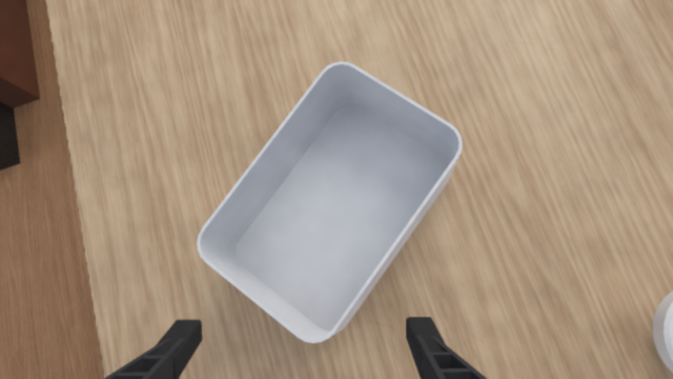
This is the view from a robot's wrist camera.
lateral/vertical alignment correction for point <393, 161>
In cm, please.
7.0 right / 3.5 up
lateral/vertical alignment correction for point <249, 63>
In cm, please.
8.1 left / 13.8 up
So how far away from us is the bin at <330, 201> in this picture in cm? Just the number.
45.6
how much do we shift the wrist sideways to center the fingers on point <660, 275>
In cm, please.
29.8 right
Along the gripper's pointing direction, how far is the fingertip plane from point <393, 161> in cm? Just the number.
30.9
